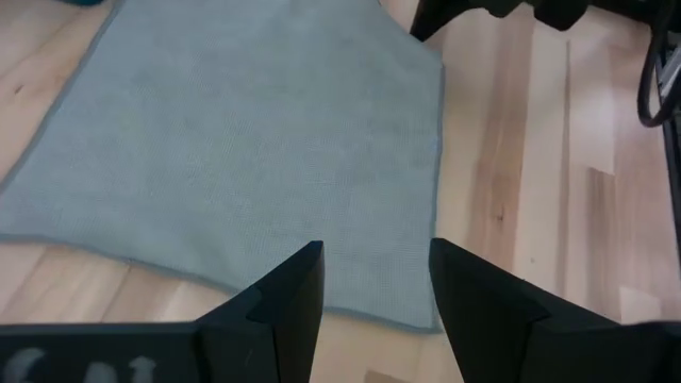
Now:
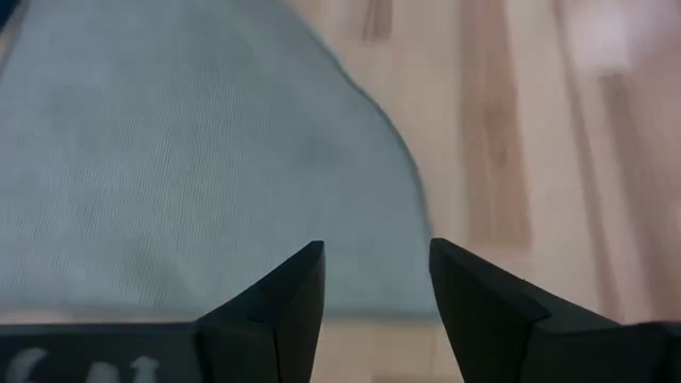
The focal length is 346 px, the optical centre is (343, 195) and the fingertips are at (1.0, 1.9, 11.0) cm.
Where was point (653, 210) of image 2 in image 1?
[606, 284]
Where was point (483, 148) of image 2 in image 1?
[487, 206]
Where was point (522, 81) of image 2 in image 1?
[528, 159]
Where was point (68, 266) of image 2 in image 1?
[134, 224]
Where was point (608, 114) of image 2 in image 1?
[588, 200]
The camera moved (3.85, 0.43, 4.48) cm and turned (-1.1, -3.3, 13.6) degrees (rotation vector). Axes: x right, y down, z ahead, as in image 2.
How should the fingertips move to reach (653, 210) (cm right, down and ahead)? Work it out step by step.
In image 1: (606, 284)
Lens distortion: small
Without the rotation = (606, 284) rotated by (1.1, 3.3, -13.6) degrees = (652, 212)
Parallax in y = 212 - 210 = 2 px, too small to triangulate
Estimated depth ≈ 20.6 cm
Right of the camera ≈ 18.7 cm
Down from the camera ≈ 0.9 cm
From the fingertips = (right, down, depth) - fingertips = (18.7, 0.9, 20.6) - (1.0, 1.9, 11.0) = (17.7, -1.0, 9.6) cm
Between the fingers? no
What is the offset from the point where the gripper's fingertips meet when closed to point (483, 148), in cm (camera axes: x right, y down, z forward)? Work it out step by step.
In image 1: (487, 206)
Lens distortion: small
Without the rotation = (487, 206) rotated by (1.1, 3.3, -13.6) degrees = (509, 162)
Parallax in x = 509 - 483 = 26 px
Pixels from centre = 509 - 343 = 166 px
Depth = (focal length × move right - pixels from centre × move ahead) / parallax = (346 × 3.85 - 166 × 4.48) / 26 = (1332.1 - 743.68) / 26 = 588.42 / 26 = 22.6 cm
Right of the camera = (x - centre x) × depth / focal length = (483 - 343) × 22.6 / 346 = 9.1 cm
Down from the camera = (y - centre y) × depth / focal length = (148 - 195) × 22.6 / 346 = -3.1 cm
From the fingertips = (right, down, depth) - fingertips = (9.1, -3.1, 22.6) - (1.0, 1.9, 11.0) = (8.1, -5.0, 11.6) cm
Between the fingers? no
